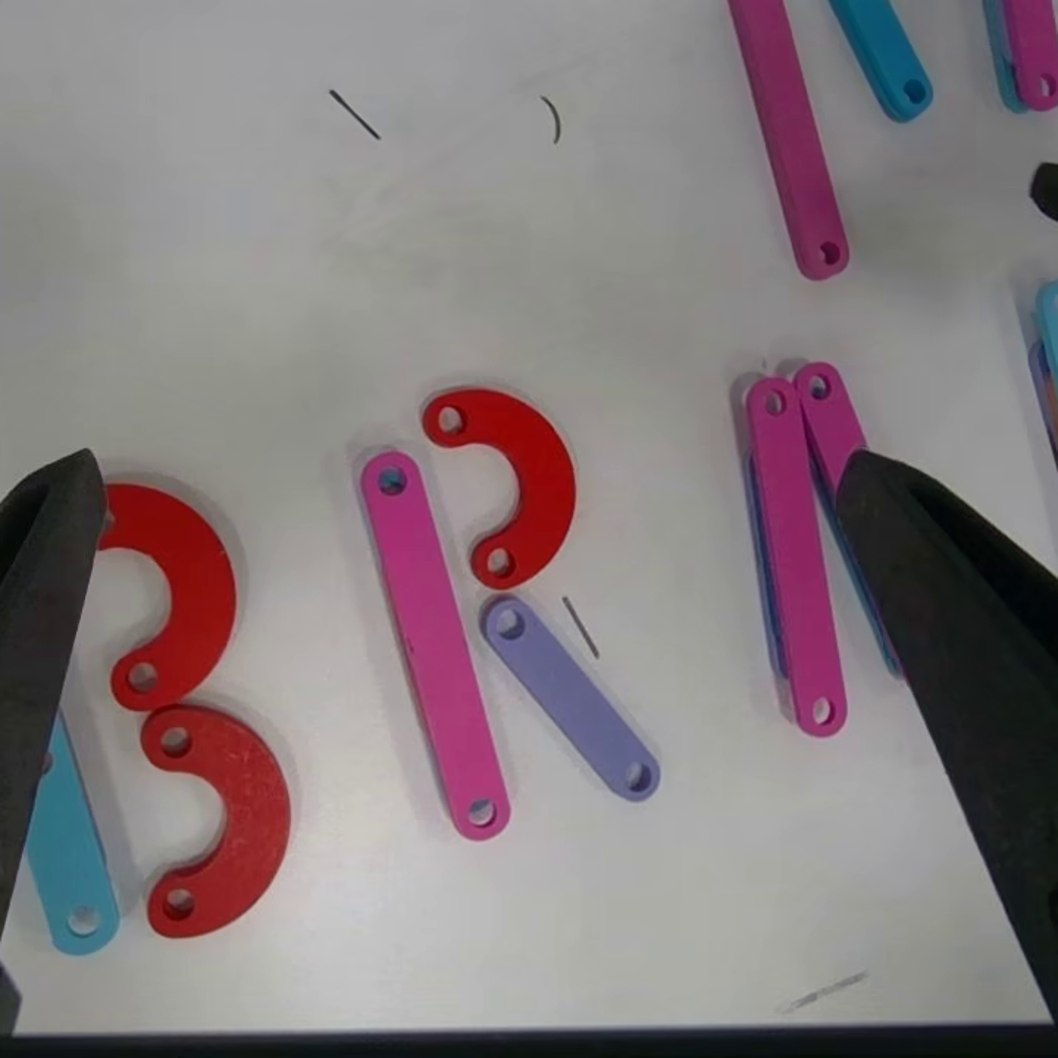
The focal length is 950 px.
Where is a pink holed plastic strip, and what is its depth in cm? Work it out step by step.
Pixel: (775, 416)
Edge pixels: (768, 378), (821, 737)
Size in pixels = √((821 - 768)² + (737 - 378)²) = 363 px
Real size ≈ 13.1 cm
Depth = focal length · real size / size in pixels = 950 · 13.1 / 363 = 34.3 cm
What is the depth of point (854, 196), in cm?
36.2
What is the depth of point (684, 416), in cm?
34.3
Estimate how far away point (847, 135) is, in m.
0.362
